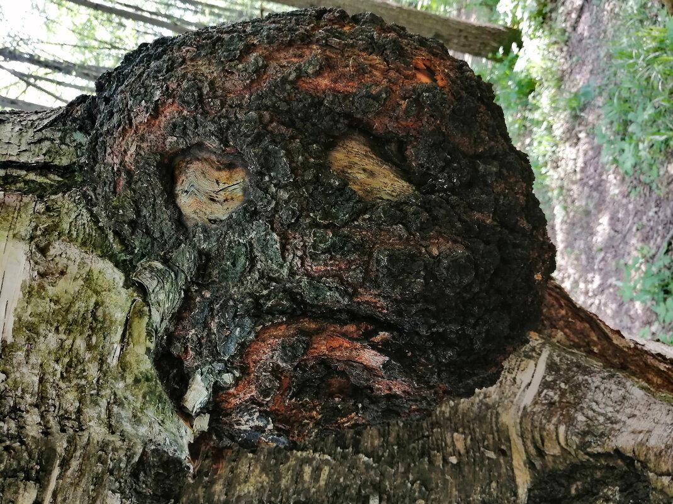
How far is the bulbous wood growth @ (320, 221) from where the picture was taken? 43.3 cm
Before I do anything, I need to know how wide the bulbous wood growth @ (320, 221) is. 34.0 cm
